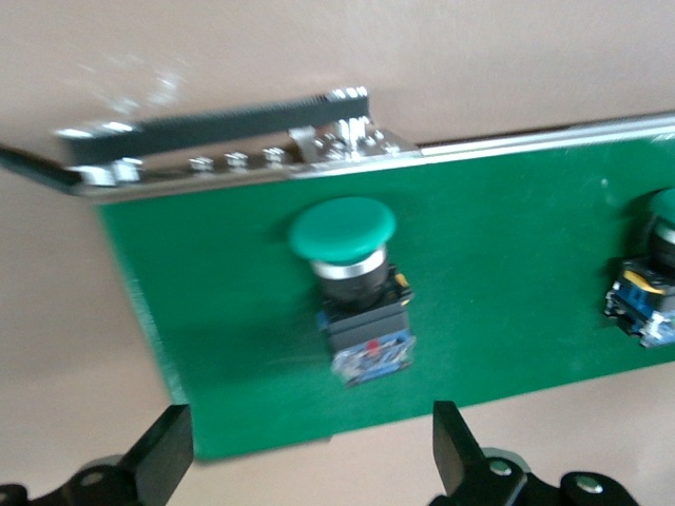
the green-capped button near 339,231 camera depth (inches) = 6.3
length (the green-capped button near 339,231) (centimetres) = 4.2
